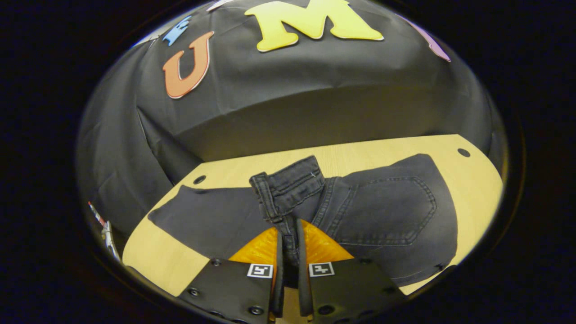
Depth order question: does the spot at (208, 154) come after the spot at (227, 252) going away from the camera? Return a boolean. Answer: True
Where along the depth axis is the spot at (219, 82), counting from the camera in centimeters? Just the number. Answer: 37.2
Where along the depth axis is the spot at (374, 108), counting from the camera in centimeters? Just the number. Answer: 33.6
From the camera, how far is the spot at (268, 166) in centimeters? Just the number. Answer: 42.1
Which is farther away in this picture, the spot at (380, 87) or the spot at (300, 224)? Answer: spot at (380, 87)
